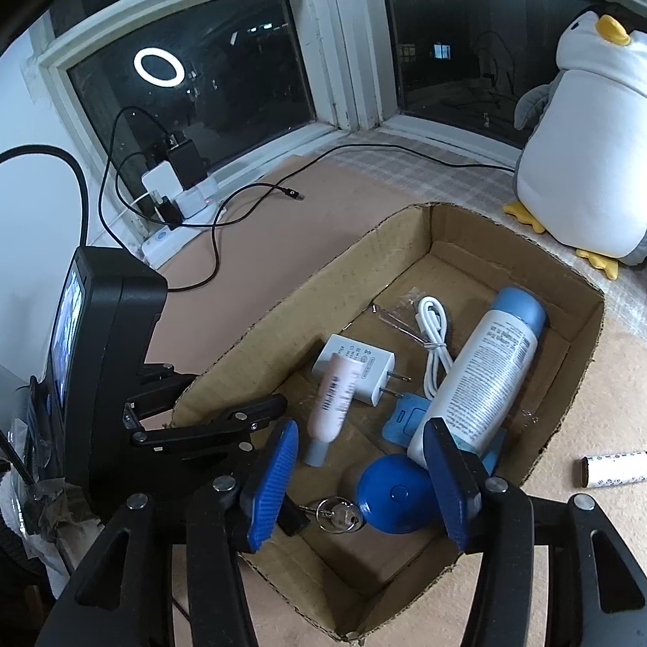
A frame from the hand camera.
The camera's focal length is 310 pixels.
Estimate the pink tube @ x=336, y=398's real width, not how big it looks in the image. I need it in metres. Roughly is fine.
0.02 metres.
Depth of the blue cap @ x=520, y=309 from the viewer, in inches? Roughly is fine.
8 inches.
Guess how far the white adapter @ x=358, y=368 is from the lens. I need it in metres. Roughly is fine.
0.19 metres.
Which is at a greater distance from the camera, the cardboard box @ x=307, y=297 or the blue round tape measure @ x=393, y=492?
The cardboard box.
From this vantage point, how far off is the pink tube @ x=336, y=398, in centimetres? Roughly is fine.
18 centimetres.
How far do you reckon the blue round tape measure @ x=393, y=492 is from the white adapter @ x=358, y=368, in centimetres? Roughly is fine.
8 centimetres.
